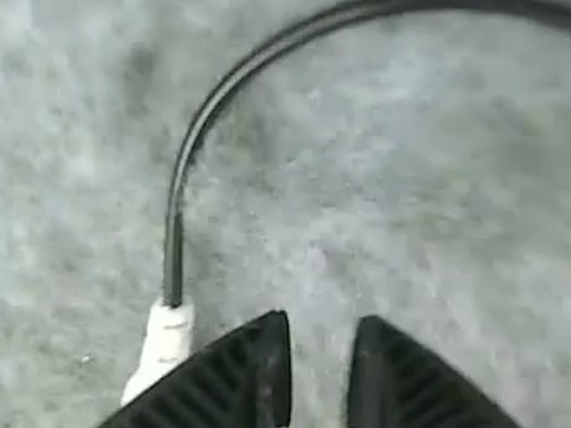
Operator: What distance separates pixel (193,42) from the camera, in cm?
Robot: 13.1 centimetres
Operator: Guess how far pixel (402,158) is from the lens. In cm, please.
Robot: 13.6 centimetres
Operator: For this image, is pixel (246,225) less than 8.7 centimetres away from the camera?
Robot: No
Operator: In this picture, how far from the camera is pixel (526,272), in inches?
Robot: 5.7 inches
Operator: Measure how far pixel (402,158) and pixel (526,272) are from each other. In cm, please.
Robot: 3.5 centimetres
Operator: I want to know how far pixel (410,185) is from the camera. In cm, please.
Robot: 13.8 centimetres
